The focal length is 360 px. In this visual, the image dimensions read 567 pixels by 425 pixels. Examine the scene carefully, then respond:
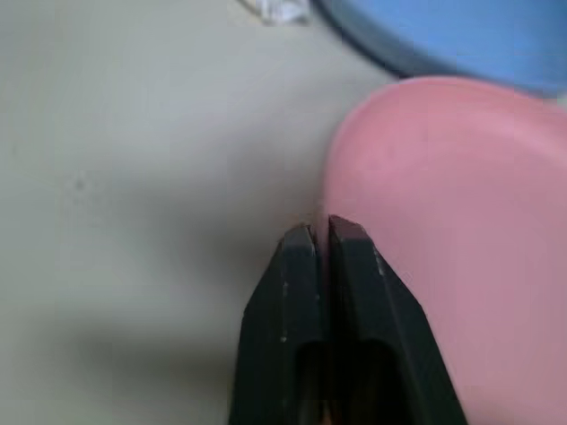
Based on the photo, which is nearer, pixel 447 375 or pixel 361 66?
pixel 447 375

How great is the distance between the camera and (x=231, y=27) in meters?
0.181

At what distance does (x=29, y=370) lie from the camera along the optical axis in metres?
0.088

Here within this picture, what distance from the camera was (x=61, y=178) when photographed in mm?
117

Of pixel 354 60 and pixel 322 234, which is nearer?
pixel 322 234

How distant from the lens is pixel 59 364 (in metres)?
0.090

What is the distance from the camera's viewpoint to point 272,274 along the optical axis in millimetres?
69

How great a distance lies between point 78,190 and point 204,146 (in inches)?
1.86

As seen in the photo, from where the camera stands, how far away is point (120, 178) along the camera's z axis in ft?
0.401

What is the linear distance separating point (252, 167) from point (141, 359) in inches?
3.01

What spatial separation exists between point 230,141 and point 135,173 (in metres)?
0.039

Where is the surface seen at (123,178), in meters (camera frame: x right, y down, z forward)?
(-0.056, -0.012, 0.122)

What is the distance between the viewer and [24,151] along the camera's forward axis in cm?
11.9

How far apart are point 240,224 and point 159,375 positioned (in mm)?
53

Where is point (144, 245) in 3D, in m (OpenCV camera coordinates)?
(-0.044, 0.010, 0.112)

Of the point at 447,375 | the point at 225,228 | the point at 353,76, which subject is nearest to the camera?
the point at 447,375

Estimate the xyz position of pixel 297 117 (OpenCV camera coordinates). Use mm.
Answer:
(6, -41, 153)

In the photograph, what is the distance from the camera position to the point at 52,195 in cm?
11.4

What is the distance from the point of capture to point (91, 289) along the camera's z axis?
0.102 m

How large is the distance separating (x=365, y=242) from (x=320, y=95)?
10.7cm

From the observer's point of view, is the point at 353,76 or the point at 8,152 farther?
the point at 353,76

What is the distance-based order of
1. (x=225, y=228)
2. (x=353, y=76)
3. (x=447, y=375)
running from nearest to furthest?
(x=447, y=375) → (x=225, y=228) → (x=353, y=76)
